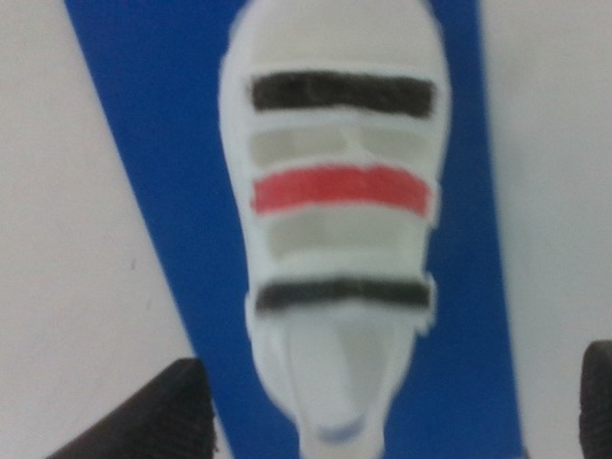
From the end effector fingertips to the shoe at (341, 214) it is 3.7 centimetres.
